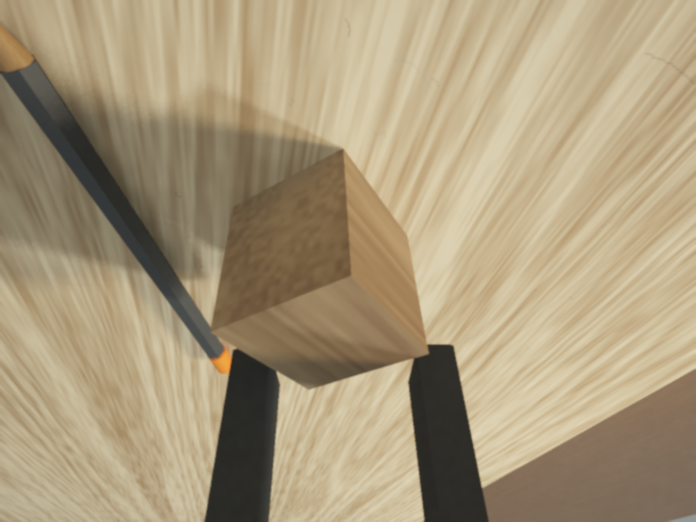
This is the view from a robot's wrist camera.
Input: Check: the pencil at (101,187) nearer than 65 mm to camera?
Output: No.
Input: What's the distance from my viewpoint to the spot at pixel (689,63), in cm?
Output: 9.6 cm.
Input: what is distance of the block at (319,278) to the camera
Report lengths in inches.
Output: 3.4 in.
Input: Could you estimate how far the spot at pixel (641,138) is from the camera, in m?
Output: 0.111 m.
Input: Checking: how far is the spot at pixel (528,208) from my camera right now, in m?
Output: 0.128 m.
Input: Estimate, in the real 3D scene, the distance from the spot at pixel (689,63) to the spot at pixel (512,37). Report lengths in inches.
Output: 1.6 in.
